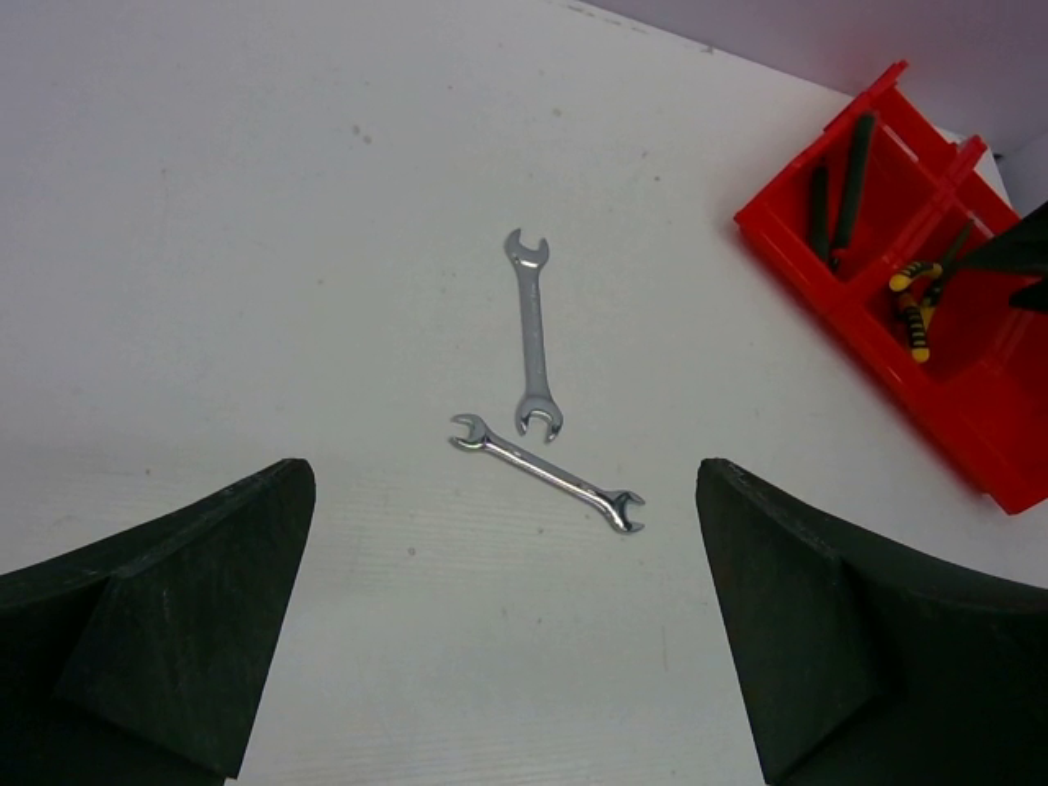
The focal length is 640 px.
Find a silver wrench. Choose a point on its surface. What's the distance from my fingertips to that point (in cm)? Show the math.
Where the fingertips would meet: pixel (502, 472), depth ≈ 14.9 cm
Silver wrench: pixel (613, 503), depth ≈ 43.7 cm
Forward = object depth − fingertip depth = 43.7 − 14.9 = 28.8 cm
Right of the fingertips ≈ 6.4 cm
Down from the fingertips ≈ 5.3 cm
Straight-line distance = √(forward² + right² + down²) = √(28.8² + 6.4² + 5.3²) = 30.0 cm
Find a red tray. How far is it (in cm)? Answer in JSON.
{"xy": [1002, 410], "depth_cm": 61.6}
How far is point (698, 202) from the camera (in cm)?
57.7
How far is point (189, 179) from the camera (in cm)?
41.3
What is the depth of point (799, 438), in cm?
51.8
